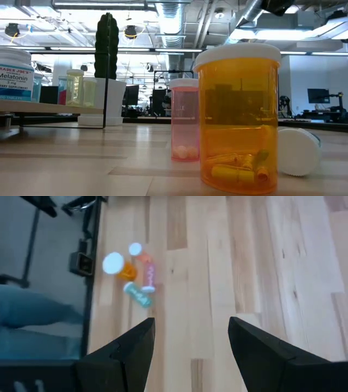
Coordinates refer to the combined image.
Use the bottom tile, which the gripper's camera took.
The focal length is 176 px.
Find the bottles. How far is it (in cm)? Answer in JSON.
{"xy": [128, 271], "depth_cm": 36.7}
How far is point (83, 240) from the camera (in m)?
0.420
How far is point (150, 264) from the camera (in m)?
0.381
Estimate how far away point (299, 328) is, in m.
0.292
